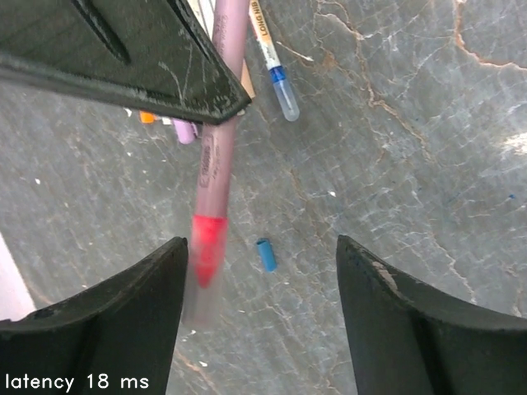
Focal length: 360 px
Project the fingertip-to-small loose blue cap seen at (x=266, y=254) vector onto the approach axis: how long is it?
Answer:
96 millimeters
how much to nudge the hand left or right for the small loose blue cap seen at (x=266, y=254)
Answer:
3 millimeters right
